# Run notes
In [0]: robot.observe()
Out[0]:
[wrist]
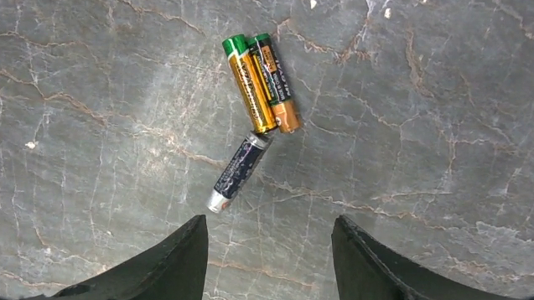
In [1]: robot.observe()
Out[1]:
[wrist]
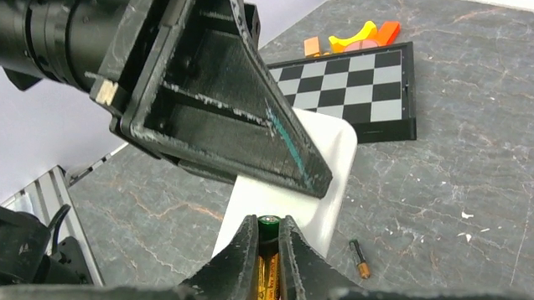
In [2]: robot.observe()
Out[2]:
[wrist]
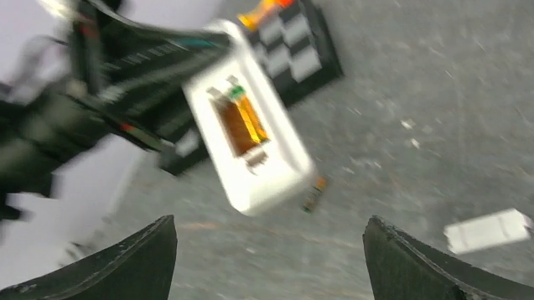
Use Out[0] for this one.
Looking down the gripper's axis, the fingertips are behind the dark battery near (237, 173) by 0.03 metres.
